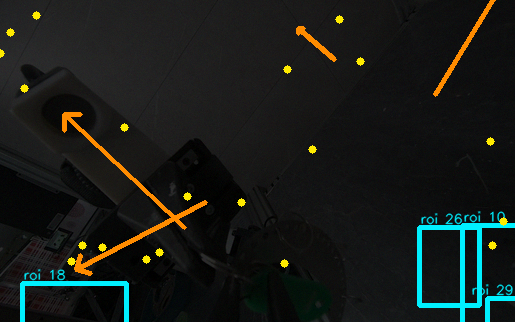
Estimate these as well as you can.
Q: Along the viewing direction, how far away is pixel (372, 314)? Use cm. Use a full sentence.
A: The camera sees pixel (372, 314) at a depth of 30.9 cm.
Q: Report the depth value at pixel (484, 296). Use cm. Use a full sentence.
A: The distance between the lens and pixel (484, 296) is 24.4 cm.
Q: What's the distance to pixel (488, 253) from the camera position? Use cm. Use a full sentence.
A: The z-distance from the camera to pixel (488, 253) is 26.0 cm.
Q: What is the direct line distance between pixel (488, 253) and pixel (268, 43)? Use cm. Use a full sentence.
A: The distance separating pixel (488, 253) and pixel (268, 43) is roughly 60.6 cm.
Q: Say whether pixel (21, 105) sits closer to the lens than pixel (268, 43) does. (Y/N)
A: Y
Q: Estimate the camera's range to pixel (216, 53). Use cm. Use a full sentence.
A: The depth of pixel (216, 53) is 56.9 cm.
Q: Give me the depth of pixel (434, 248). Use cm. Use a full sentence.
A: Pixel (434, 248) appears at a camera distance of 29.8 cm.
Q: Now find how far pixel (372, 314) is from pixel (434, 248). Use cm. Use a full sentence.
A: Taking depth into account, pixel (434, 248) and pixel (372, 314) are 13.1 cm apart.
